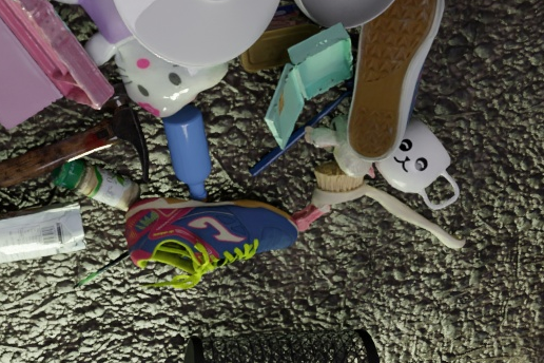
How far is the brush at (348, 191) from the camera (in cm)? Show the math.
Opposite edges: (314, 170), (457, 249)
Actual span across the line of sight: about 21.8 cm
Apparent span = sqrt((457 - 314)^2 + (249 - 170)^2) = 163 px
Focal length: about 970 px
Depth = focal length * actual span / apparent span = 970 * 21.8 / 163 = 129.7 cm
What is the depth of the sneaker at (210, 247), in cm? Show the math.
Opposite edges: (125, 237), (298, 237)
Actual span across the line of sight: about 21.8 cm
Apparent span = 298 - 125 = 173 px
Depth = focal length * actual span / apparent span = 970 * 21.8 / 173 = 122.2 cm
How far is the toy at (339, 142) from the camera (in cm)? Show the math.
Opposite edges: (334, 118), (372, 176)
Actual span across the line of sight: about 8.6 cm
Apparent span = sqrt((372 - 334)^2 + (176 - 118)^2) = 69 px
Depth = focal length * actual span / apparent span = 970 * 8.6 / 69 = 120.9 cm
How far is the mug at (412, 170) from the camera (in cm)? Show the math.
Opposite edges: (397, 146), (458, 197)
Actual span across the line of sight: about 10.0 cm
Apparent span = sqrt((458 - 397)^2 + (197 - 146)^2) = 80 px
Depth = focal length * actual span / apparent span = 970 * 10.0 / 80 = 121.2 cm
